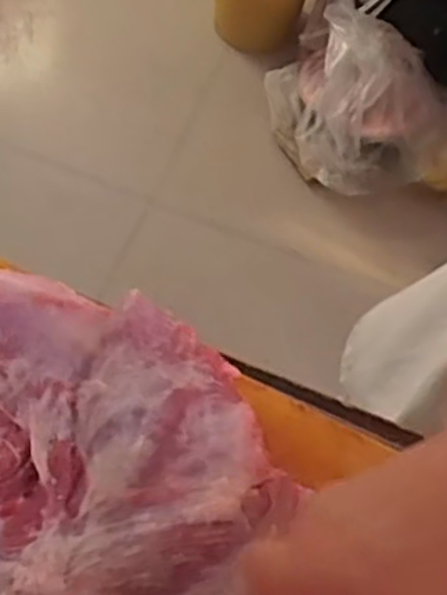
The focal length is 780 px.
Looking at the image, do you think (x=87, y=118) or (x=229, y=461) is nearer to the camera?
(x=229, y=461)

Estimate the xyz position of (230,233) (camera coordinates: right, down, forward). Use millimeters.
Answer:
(12, -121, 1463)

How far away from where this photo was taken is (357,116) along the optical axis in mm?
1471

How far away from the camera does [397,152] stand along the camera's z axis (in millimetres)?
1582

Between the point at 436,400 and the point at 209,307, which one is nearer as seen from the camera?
the point at 436,400

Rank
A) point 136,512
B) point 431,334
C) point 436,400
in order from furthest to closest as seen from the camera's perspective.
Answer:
point 431,334 > point 436,400 > point 136,512

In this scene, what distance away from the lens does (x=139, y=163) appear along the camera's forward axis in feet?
5.680

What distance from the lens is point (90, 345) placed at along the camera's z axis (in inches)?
18.55

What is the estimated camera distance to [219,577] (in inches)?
15.36

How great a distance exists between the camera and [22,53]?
171.4 centimetres

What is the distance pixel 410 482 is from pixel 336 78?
4.391ft

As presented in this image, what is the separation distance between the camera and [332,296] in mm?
1569

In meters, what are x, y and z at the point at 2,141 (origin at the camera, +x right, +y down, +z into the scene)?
(-0.476, -0.334, 1.635)

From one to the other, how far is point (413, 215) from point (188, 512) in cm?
134.7

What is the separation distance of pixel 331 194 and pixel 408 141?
0.618ft

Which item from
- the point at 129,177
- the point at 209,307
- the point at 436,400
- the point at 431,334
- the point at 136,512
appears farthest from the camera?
the point at 129,177

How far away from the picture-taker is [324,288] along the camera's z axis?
156.3 cm

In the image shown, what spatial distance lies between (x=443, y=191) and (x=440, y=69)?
0.861 feet

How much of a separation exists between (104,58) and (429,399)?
1482 millimetres

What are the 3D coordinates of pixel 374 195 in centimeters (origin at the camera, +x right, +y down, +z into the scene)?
(31.3, -21.3, 163.7)

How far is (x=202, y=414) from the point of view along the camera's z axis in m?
0.418

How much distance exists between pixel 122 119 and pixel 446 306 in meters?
1.291

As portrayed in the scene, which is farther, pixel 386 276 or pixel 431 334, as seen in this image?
pixel 386 276
